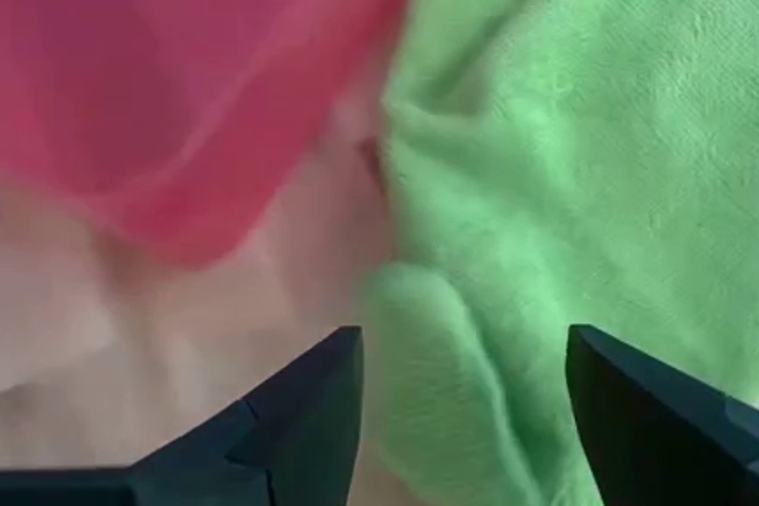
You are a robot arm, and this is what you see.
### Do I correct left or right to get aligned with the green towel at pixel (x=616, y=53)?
To bring the tool in line with the green towel at pixel (x=616, y=53), nudge it right.

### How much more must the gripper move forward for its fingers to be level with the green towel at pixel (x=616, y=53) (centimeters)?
The approach-axis offset between the TCP and the green towel at pixel (x=616, y=53) is 11.5 cm.

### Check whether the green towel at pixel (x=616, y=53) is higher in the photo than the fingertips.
Yes.

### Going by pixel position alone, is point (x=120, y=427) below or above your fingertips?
Point (x=120, y=427) appears below the fingertips in the picture.

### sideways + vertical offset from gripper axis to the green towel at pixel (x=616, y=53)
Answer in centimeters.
Aligning the claw with the green towel at pixel (x=616, y=53) in the tool frame takes 6.0 cm to the right and 5.0 cm up.

